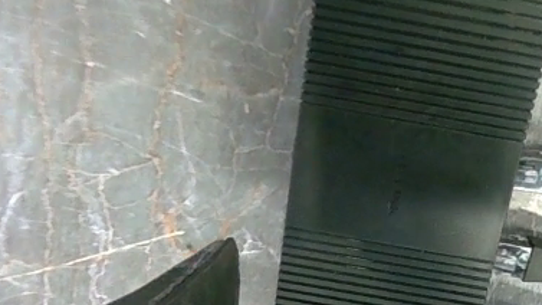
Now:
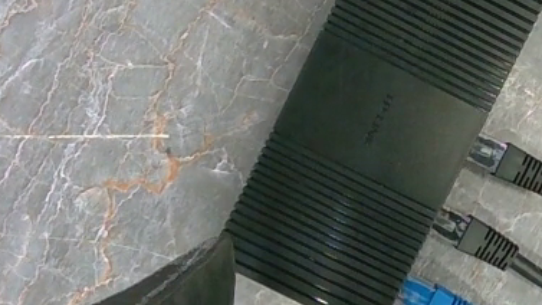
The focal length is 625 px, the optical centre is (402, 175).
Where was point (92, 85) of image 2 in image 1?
[86, 203]
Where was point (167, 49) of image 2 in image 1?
[145, 144]
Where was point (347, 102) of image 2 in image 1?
[357, 176]
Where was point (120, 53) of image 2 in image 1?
[99, 163]
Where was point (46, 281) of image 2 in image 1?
out of view
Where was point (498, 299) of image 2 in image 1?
out of view
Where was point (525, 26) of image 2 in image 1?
out of view
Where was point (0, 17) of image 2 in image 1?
out of view
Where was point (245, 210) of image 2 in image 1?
out of view
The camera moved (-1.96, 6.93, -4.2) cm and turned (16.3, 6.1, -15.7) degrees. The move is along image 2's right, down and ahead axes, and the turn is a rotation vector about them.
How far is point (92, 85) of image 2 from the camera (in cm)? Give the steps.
Same point in image 1: (86, 203)
Lens distortion: small
With the camera's turn undone = (86, 203) rotated by (-16.3, -6.1, 15.7) degrees = (-36, 286)
Disparity in y = 286 - 85 = 201 px
Pixels from centre = 286 - 175 = 111 px
Depth = (focal length × move down - pixels from centre × move ahead) / disparity = (625 × 6.93 - 111 × (-4.2)) / 201 = (4331.25 - (-466.2)) / 201 = 4797.45 / 201 = 23.9 cm
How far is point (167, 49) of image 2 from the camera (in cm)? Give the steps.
Same point in image 1: (145, 144)
Lens distortion: small
With the camera's turn undone = (145, 144) rotated by (-16.3, -6.1, 15.7) degrees = (55, 242)
Disparity in y = 242 - 49 = 193 px
Pixels from centre = 242 - 175 = 67 px
Depth = (focal length × move down - pixels from centre × move ahead) / disparity = (625 × 6.93 - 67 × (-4.2)) / 193 = (4331.25 - (-281.4)) / 193 = 4612.65 / 193 = 23.9 cm
